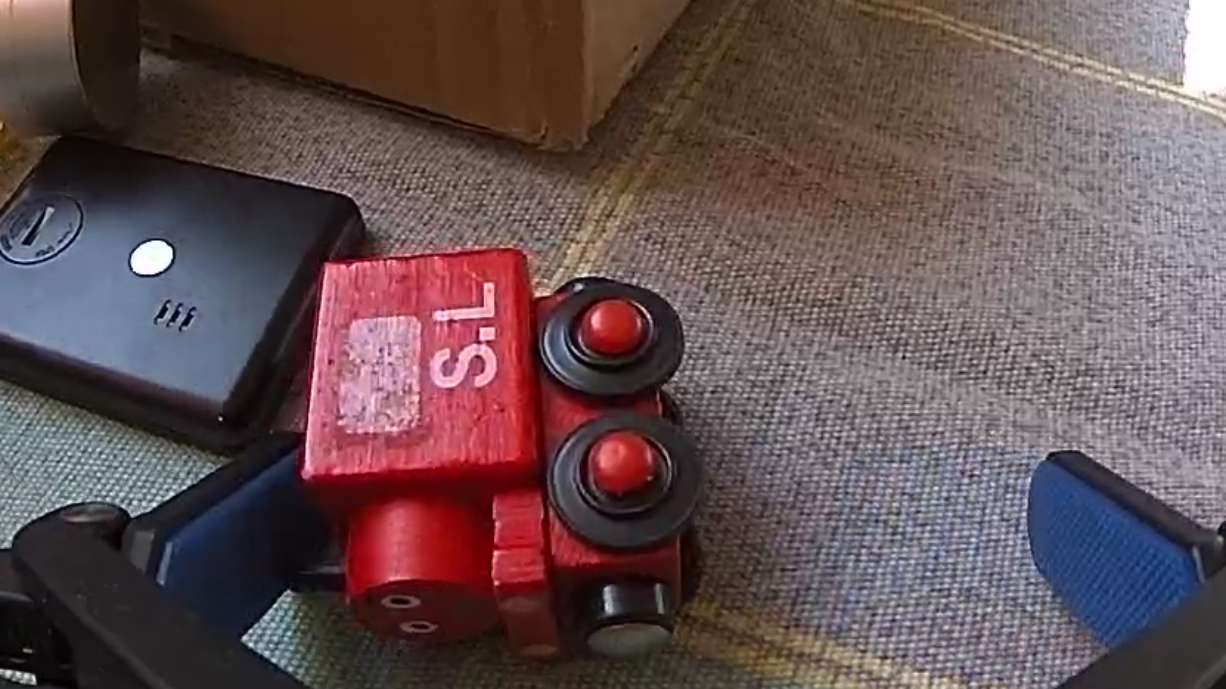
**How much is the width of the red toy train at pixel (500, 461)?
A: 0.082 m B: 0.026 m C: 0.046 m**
C: 0.046 m

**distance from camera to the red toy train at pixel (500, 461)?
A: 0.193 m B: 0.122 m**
B: 0.122 m

